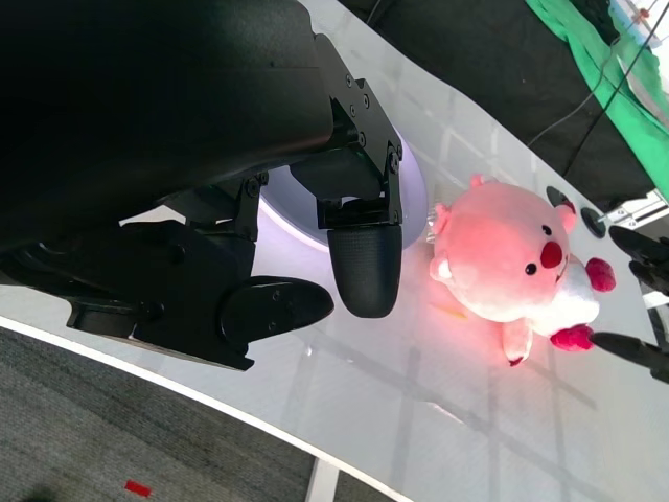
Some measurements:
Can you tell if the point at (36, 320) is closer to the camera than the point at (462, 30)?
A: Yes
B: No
A
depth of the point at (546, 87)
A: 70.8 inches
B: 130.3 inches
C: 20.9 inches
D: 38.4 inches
D
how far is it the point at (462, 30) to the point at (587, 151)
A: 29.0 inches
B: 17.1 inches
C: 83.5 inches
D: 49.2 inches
B
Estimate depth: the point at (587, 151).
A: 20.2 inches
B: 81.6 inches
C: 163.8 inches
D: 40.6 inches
D
